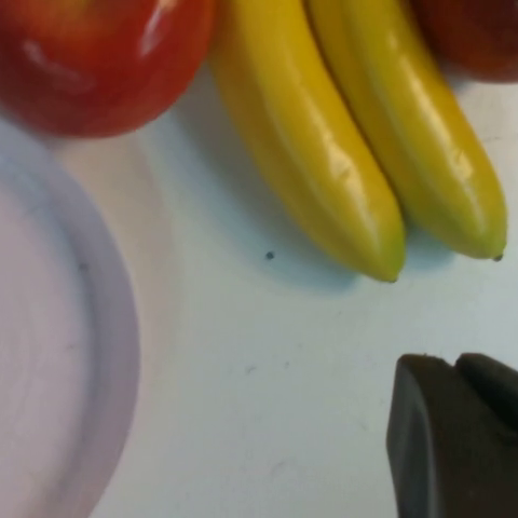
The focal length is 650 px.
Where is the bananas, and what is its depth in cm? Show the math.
Location: (343, 162)
Opposite edges: (257, 164), (352, 119)
Apparent span = sqrt((352 - 257)^2 + (164 - 119)^2) = 105 px
Real span: about 3.8 cm
Depth = focal length * real span / apparent span = 650 * 3.8 / 105 = 23.5 cm
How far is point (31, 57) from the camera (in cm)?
19.2
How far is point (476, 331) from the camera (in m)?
0.279
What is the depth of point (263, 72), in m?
0.226
